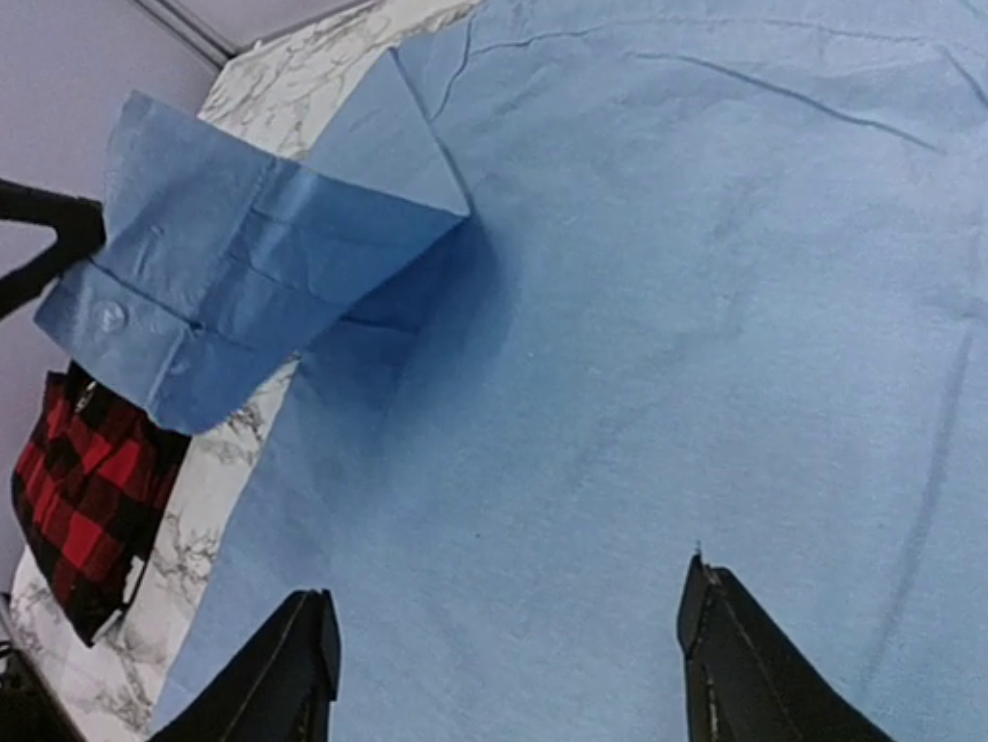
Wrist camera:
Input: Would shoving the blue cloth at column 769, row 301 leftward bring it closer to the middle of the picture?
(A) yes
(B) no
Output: (A)
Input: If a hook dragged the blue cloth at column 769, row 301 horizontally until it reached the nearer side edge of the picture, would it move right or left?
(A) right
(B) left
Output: (A)
